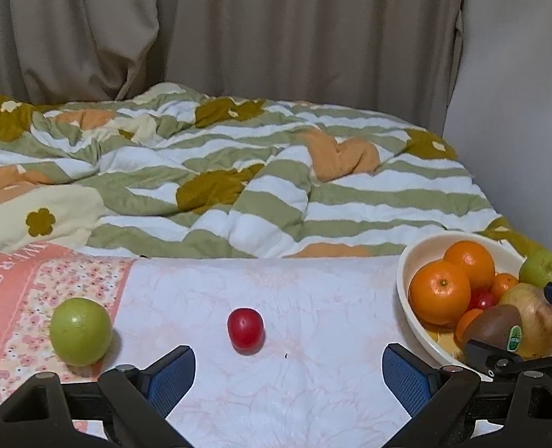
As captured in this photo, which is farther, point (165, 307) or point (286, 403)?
point (165, 307)

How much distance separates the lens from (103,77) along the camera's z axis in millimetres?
1205

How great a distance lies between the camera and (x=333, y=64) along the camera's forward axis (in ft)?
4.38

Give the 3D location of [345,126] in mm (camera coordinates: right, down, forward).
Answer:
(221, -318, 1152)

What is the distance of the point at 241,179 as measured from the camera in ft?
2.68

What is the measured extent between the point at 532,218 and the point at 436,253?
733mm

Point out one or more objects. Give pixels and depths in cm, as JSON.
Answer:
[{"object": "small red tomato", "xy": [246, 329], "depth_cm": 28.4}, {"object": "rumpled striped quilt", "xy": [215, 181], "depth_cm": 78.5}, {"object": "bowl", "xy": [404, 270], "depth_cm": 33.1}, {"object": "green fruit", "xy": [80, 330], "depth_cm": 24.4}]

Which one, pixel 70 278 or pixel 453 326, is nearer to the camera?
pixel 453 326

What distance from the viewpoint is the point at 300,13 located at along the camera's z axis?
118.9 centimetres

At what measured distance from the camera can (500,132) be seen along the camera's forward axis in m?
0.99

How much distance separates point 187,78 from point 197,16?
0.839 ft

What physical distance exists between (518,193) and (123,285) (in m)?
1.05

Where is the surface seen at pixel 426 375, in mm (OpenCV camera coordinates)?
(48, 48, 105)

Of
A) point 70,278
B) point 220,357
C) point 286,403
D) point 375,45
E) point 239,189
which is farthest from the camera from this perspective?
point 375,45

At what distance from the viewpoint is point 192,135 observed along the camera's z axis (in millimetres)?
1032

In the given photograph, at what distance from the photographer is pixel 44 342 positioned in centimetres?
27.3

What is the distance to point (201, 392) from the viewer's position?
256mm

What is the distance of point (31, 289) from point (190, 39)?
3.835 feet
